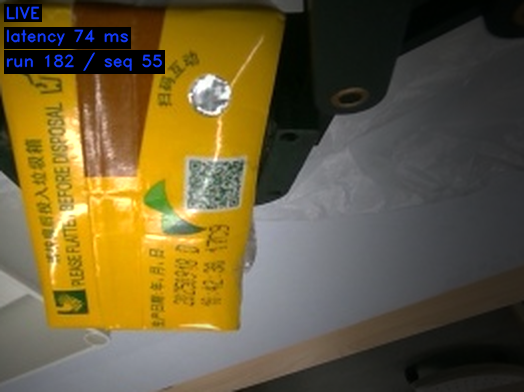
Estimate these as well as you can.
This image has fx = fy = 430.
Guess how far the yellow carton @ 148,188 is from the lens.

Roughly 7.8 cm

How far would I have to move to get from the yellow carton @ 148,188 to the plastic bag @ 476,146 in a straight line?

Roughly 27.4 cm

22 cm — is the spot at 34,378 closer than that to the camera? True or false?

False

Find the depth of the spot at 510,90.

Roughly 28.0 cm

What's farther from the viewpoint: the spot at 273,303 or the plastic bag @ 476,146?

The spot at 273,303

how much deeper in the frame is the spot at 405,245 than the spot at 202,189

Roughly 30.7 cm

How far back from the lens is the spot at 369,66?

Roughly 6.6 cm

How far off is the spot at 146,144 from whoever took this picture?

Roughly 7.3 cm

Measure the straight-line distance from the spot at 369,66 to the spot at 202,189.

Roughly 3.5 cm

